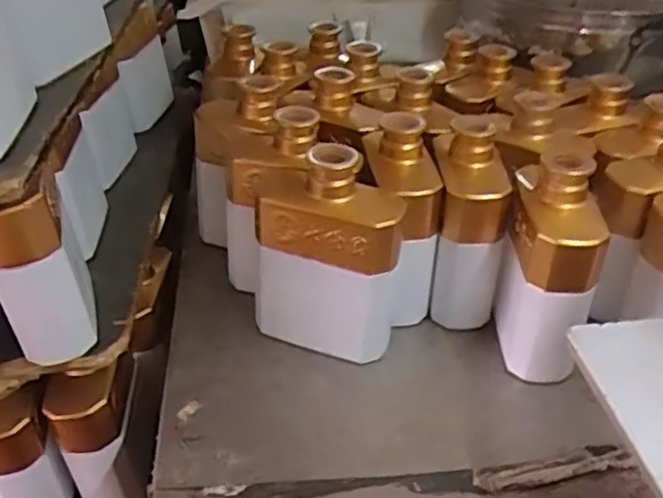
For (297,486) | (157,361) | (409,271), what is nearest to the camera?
(297,486)

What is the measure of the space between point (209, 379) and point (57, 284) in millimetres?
135

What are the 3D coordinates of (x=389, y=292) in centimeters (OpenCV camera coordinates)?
(4.7, 3.5, 54.0)

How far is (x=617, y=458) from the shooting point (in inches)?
17.98

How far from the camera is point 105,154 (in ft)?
3.327

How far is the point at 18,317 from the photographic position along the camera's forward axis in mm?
486

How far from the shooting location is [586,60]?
702 mm

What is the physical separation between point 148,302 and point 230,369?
164 millimetres

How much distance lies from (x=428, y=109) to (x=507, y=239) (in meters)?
0.162

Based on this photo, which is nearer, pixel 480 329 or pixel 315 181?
pixel 315 181

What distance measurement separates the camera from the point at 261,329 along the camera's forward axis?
559mm

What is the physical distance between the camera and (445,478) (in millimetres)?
446

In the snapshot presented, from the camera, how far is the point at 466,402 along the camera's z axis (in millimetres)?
498

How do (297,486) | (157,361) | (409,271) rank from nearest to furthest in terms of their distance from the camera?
(297,486) < (409,271) < (157,361)

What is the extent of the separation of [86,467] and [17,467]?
2.10 inches

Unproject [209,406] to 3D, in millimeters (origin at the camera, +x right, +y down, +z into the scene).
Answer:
(-91, 117, 497)

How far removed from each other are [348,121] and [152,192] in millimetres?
391

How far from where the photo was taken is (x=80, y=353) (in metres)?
0.514

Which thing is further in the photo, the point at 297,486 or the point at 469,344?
the point at 469,344

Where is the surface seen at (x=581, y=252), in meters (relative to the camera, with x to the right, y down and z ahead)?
(0.168, 0.002, 0.447)

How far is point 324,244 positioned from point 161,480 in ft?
0.643

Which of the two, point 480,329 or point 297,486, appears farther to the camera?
point 480,329

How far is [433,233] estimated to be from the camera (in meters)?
0.522
